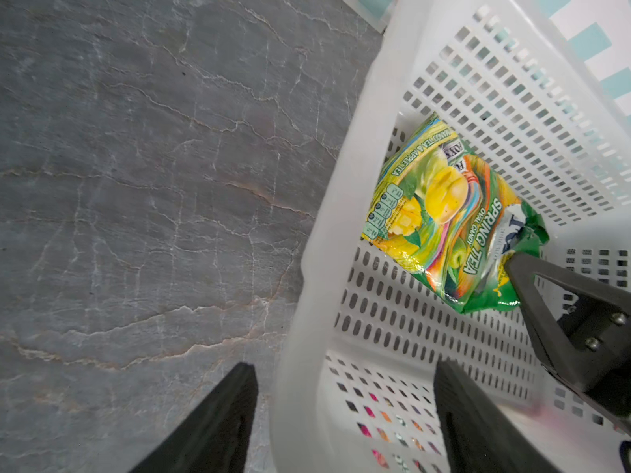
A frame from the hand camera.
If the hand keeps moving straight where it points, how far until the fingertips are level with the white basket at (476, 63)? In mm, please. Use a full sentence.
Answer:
Measured along the approach axis, the fingertips are short of the white basket at (476, 63) by 160mm.
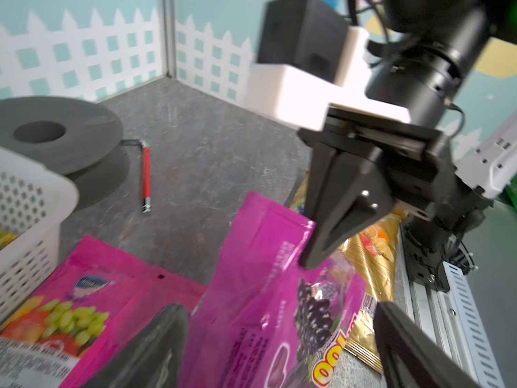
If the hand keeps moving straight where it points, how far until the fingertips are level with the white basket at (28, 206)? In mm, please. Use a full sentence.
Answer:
Measured along the approach axis, the fingertips are short of the white basket at (28, 206) by 159mm.
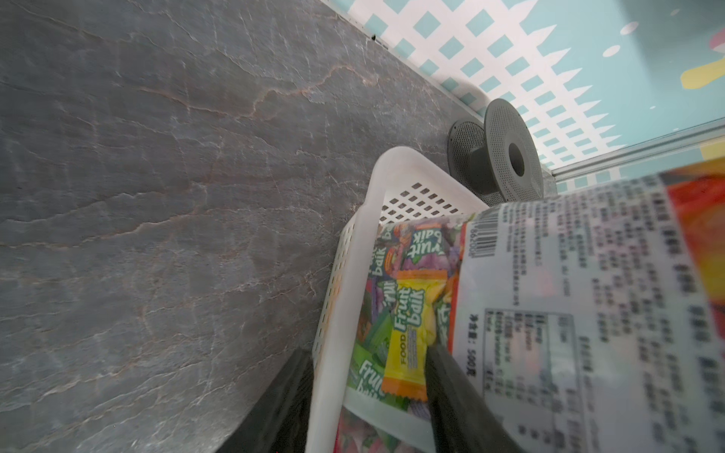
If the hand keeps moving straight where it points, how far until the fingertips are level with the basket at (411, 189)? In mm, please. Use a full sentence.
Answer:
Measured along the approach axis, the fingertips are short of the basket at (411, 189) by 140mm.
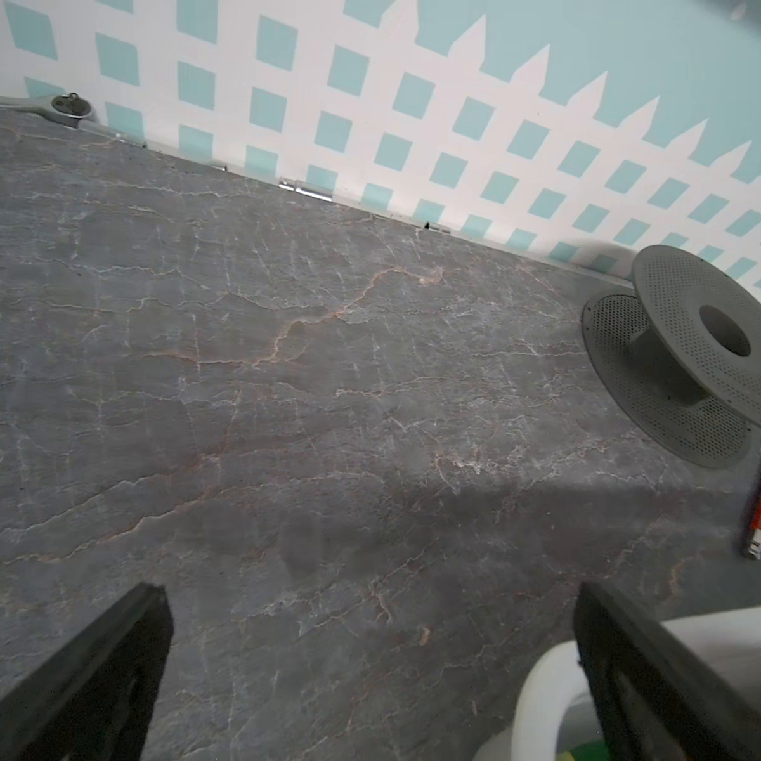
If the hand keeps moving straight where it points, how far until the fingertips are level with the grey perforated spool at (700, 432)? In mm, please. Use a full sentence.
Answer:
Measured along the approach axis, the fingertips are short of the grey perforated spool at (700, 432) by 272mm.
